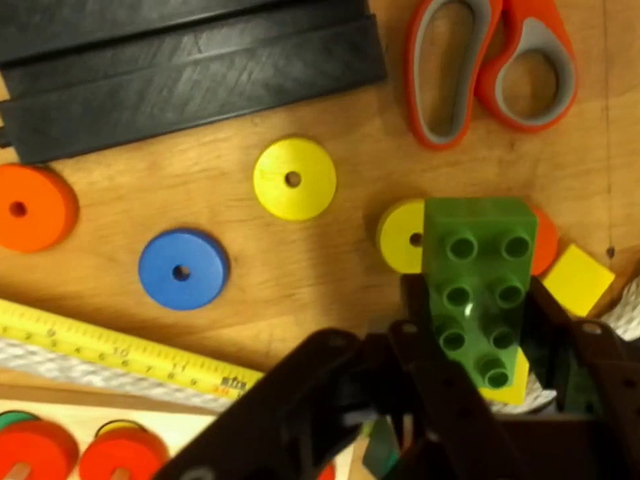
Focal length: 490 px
Scanning the picture left to right like English text, which would you reach first, the green block seen at (477, 229) or the yellow disc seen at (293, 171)?
(1) the yellow disc (2) the green block
=> 1
When the yellow disc and the scissors are slid together sideways, which edge of the yellow disc makes contact, left or right?
(1) left (2) right
=> 2
If the camera may only move in a straight line, which of the green block seen at (477, 229) or the scissors is the longer trip to bump?
(1) the scissors (2) the green block
=> 1
Comparing closeness to the camera, which of these claims is accurate: the green block seen at (477, 229) is nearer or the scissors is nearer?
(1) the scissors is nearer (2) the green block is nearer
=> 2
Which half, bottom or top, does the scissors occupy after the frame is given a three-quarter turn anticlockwise?
(1) top (2) bottom
=> 2
Pushing it toward the image centre, which direction does the green block seen at (477, 229) go: right or left?
(1) right (2) left
=> 2
